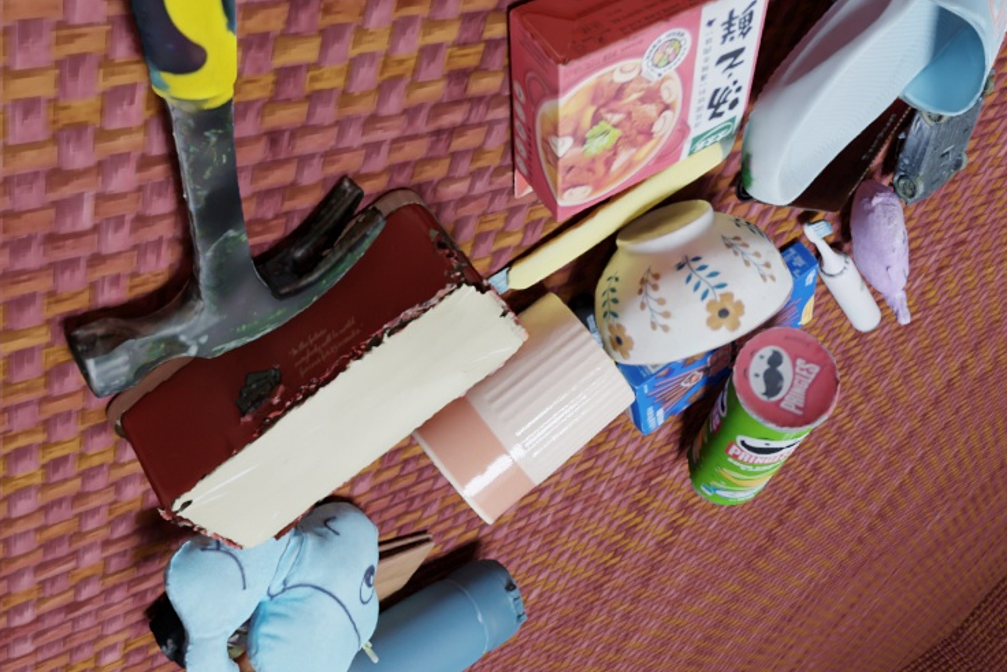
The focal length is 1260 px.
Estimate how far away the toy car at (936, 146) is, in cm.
84.3
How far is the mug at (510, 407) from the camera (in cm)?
68.5
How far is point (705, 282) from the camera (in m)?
0.67
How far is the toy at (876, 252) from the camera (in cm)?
88.4
